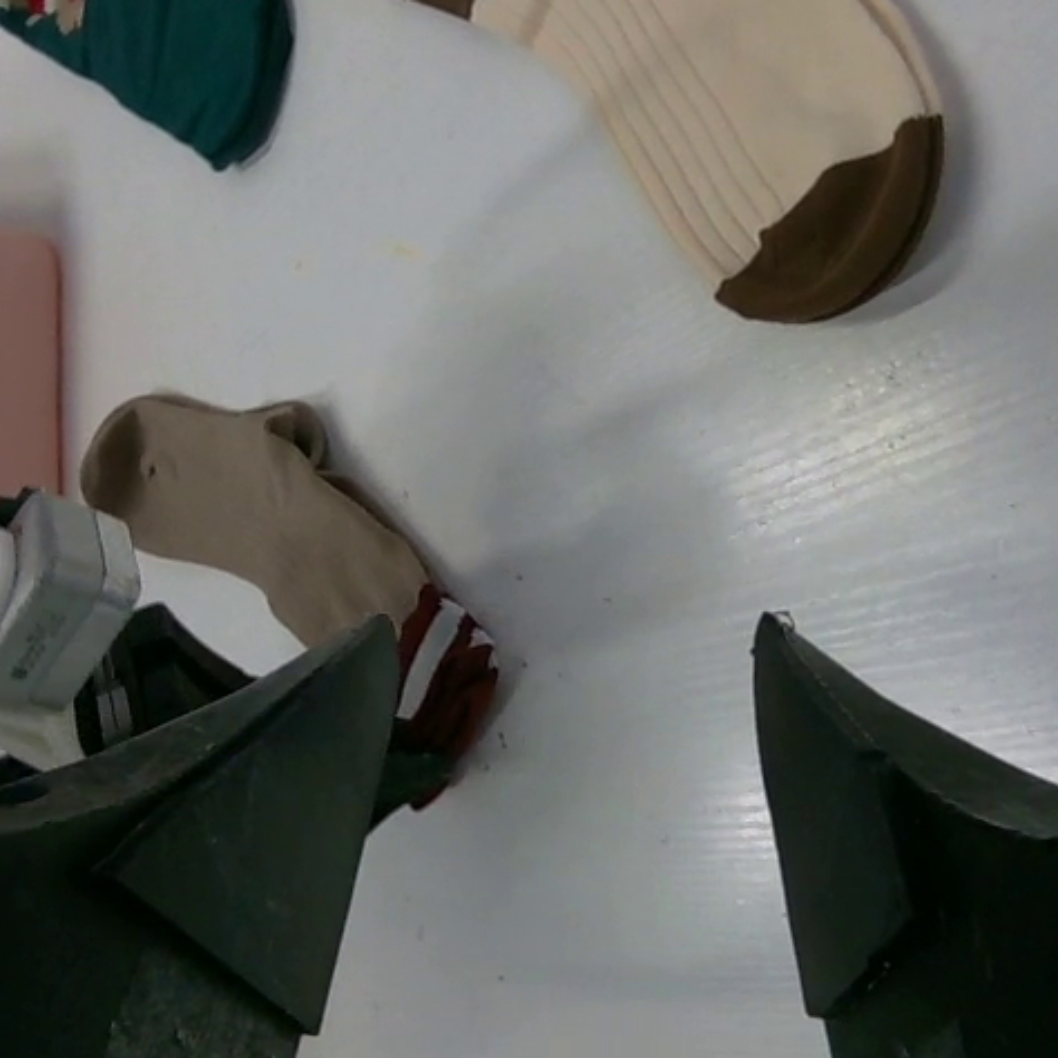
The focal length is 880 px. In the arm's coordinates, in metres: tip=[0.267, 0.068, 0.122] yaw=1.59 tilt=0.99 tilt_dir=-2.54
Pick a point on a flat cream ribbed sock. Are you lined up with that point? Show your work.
Flat cream ribbed sock: at (753, 126)
Spot straight below the gripper: (861, 564)
Error right in the picture ≈ -0.031 m
Error up in the picture ≈ 0.119 m
Picture right, in the arm's axes = (cos(yaw), sin(yaw)) = (cos(1.59), sin(1.59)) = (-0.019, 1.000)
Picture up, in the arm's axes = (-sin(yaw), cos(yaw)) = (-1.000, -0.019)
Move = error right · picture right + error up · picture up = -0.031 · (-0.019, 1.000) + 0.119 · (-1.000, -0.019) = (-0.118, -0.033) m
Goal = tip + move = (0.267, 0.068) + (-0.118, -0.033) = (0.149, 0.035) m
Distance to move = √((-0.118)² + (-0.033)²) = 0.123 m
Lined up (within 0.02 m)? 0.123 ≥ 0.02, so no
